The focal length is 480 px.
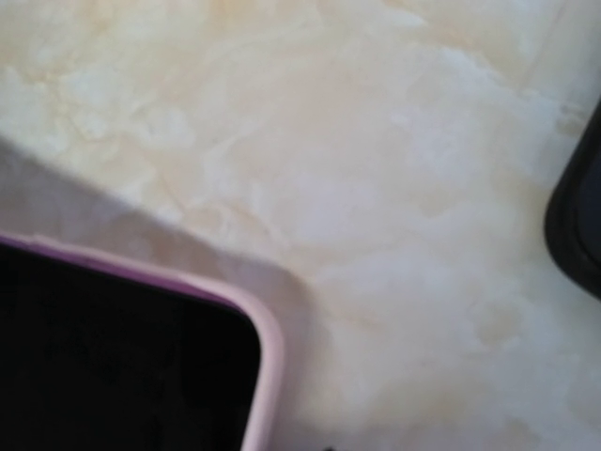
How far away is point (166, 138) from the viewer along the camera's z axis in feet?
0.38

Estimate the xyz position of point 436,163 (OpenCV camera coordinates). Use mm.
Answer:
(32, -14, 106)

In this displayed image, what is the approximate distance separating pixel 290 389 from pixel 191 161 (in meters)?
0.06

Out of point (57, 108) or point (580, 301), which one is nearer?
point (580, 301)

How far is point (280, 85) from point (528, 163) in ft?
0.20

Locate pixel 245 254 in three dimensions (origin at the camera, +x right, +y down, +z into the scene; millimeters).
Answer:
(-11, 6, 106)

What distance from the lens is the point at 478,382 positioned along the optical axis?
9.5 cm

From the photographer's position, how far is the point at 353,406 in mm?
97

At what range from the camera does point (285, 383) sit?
0.10 m

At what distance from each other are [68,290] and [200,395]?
4.0 cm

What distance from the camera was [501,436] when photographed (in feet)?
0.30

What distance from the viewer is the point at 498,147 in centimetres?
10.5

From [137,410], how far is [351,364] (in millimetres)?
49

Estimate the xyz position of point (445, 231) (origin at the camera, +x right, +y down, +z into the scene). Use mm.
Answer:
(33, 1, 102)

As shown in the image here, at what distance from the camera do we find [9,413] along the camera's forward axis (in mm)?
103

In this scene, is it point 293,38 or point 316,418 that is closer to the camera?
point 316,418

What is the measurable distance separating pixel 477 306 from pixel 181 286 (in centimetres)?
6.5

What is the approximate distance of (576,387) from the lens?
0.301 feet

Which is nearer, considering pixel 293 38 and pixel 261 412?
pixel 261 412

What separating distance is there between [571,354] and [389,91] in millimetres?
73

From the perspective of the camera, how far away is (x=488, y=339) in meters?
0.10
